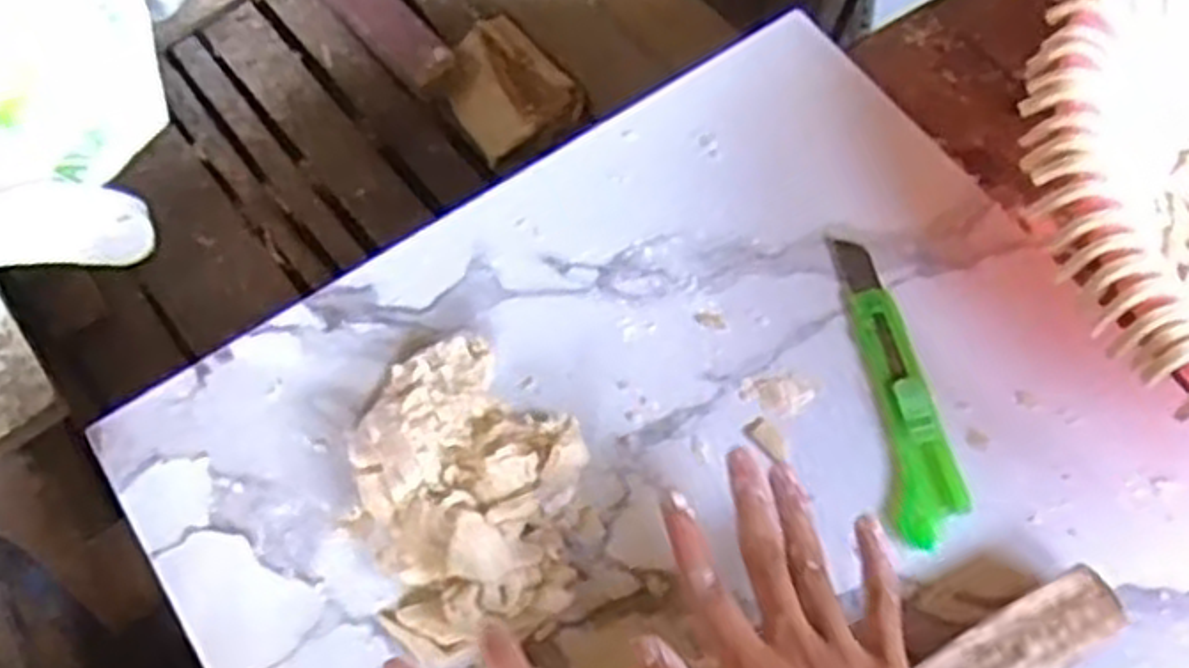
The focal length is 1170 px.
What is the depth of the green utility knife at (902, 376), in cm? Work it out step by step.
Edge pixels: (833, 237), (936, 547)
Actual size parallel to the image plane ≈ 17.1 cm
Apparent size = √((936 - 833)² + (547 - 237)²) = 327 px
Depth = focal length · actual size / apparent size = 1170 · 17.1 / 327 = 61.2 cm
